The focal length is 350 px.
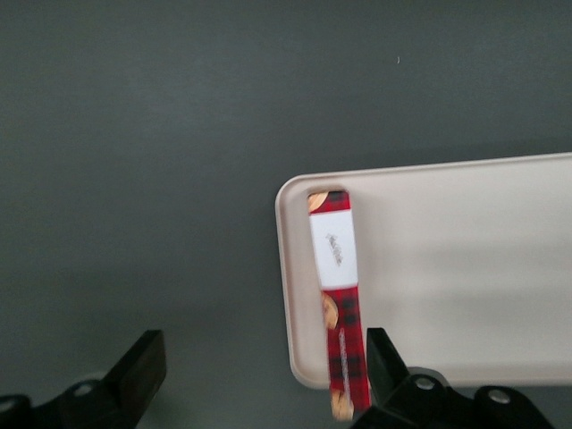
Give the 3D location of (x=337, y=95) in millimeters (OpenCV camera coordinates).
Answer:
(50, -128, 358)

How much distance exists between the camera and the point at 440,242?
366mm

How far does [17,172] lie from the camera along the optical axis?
407mm

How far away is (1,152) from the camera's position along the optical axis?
406 mm

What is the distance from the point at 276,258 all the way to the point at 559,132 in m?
0.312

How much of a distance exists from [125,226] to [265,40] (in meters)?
0.259

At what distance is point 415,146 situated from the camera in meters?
0.356

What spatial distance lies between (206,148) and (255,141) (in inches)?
2.14

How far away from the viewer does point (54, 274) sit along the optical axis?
16.57 inches

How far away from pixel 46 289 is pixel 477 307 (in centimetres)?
50.6

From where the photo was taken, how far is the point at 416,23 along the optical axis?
13.42 inches

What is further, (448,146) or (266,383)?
(266,383)

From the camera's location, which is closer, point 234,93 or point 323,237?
point 323,237

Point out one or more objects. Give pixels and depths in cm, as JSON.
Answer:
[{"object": "box", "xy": [339, 268], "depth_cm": 33.2}, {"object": "tray", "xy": [464, 268], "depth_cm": 36.6}]

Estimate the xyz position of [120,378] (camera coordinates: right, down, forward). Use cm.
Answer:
(-5.5, 5.2, 11.3)

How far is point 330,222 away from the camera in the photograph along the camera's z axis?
0.330 metres

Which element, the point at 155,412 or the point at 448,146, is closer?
the point at 448,146

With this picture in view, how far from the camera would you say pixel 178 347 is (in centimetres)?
41.6
